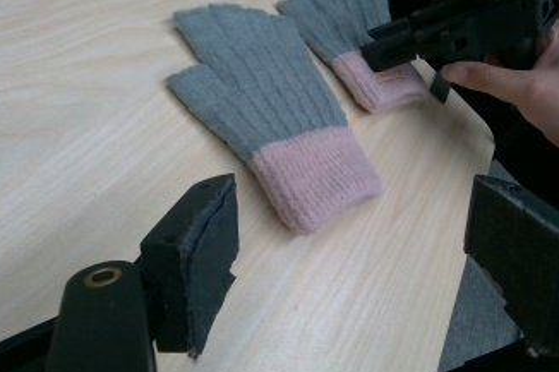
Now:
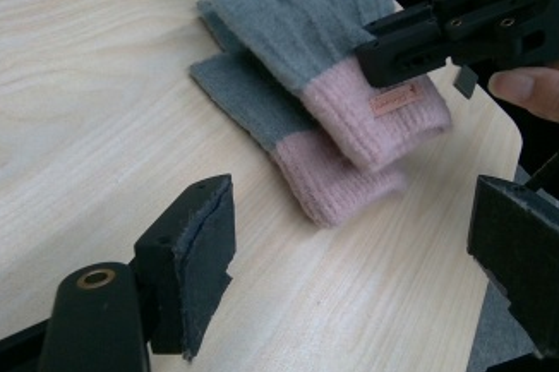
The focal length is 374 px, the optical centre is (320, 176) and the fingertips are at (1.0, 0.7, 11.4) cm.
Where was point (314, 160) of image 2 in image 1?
[290, 169]
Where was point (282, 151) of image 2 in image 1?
[258, 161]
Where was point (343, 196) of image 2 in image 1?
[318, 204]
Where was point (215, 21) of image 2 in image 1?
[191, 32]
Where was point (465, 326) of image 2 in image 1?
[437, 326]
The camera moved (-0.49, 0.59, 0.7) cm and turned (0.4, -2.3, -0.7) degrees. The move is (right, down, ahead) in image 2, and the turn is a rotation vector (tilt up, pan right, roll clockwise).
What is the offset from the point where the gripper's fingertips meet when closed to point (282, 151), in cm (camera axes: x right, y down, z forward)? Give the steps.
Same point in image 1: (258, 161)
Lens distortion: small
Without the rotation = (258, 161) rotated by (-0.4, 2.3, 0.7) degrees = (274, 163)
Parallax in y = 163 - 151 = 12 px
Pixels from centre = 163 - 176 = -13 px
Depth = (focal length · move down - pixels from centre · move ahead) / parallax = (374 · 0.59 - (-13) · 0.7) / 12 = (220.66 - (-9.1)) / 12 = 229.76 / 12 = 19.1 cm
Right of the camera = (x - centre x) · depth / focal length = (282 - 320) · 19.1 / 374 = -1.9 cm
Down from the camera = (y - centre y) · depth / focal length = (151 - 176) · 19.1 / 374 = -1.3 cm
From the fingertips = (right, down, depth) - fingertips = (-1.9, -1.3, 19.1) - (1.0, 0.7, 11.4) = (-2.9, -2.0, 7.7) cm
Would closing now pinch that exact spot? no
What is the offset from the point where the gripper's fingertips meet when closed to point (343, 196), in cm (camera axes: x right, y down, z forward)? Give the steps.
Same point in image 1: (318, 204)
Lens distortion: small
Without the rotation = (318, 204) rotated by (-0.4, 2.3, 0.7) degrees = (333, 207)
Parallax in y = 207 - 196 = 11 px
Pixels from centre = 207 - 176 = 31 px
Depth = (focal length · move down - pixels from centre · move ahead) / parallax = (374 · 0.59 - 31 · 0.7) / 11 = (220.66 - 21.7) / 11 = 198.96 / 11 = 18.1 cm
Right of the camera = (x - centre x) · depth / focal length = (343 - 320) · 18.1 / 374 = 1.1 cm
Down from the camera = (y - centre y) · depth / focal length = (196 - 176) · 18.1 / 374 = 1.0 cm
From the fingertips = (right, down, depth) - fingertips = (1.1, 1.0, 18.1) - (1.0, 0.7, 11.4) = (0.1, 0.3, 6.7) cm
Would closing now pinch that exact spot? no
